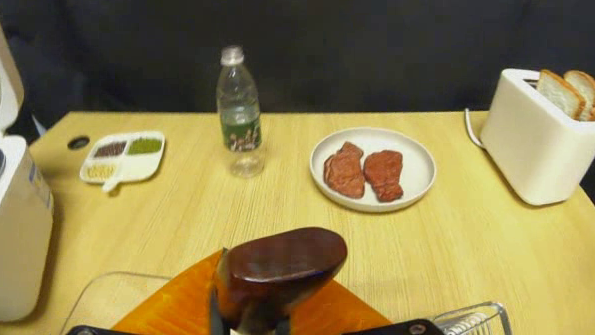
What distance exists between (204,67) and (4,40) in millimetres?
460

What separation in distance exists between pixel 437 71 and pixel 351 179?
1.226 feet

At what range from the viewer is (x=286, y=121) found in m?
0.653

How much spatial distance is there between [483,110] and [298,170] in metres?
0.509

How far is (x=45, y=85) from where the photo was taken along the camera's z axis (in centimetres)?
67.1

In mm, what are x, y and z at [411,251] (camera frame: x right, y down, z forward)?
(143, 122, 375)

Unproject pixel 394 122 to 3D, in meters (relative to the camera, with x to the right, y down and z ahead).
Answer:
(0.199, -0.096, 0.629)

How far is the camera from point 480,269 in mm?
333

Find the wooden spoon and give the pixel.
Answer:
(281, 265)

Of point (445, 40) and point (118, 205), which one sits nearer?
point (118, 205)

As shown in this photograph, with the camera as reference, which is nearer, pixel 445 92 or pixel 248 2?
pixel 248 2

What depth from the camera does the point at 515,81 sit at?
0.407 m

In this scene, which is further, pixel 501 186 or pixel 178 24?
pixel 178 24

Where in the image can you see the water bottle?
[238, 107]

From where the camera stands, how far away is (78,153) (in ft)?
1.857

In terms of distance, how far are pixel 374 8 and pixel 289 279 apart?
625 mm

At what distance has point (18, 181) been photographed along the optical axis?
279 mm

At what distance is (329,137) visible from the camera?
54.5cm

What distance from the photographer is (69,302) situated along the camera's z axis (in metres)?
0.290
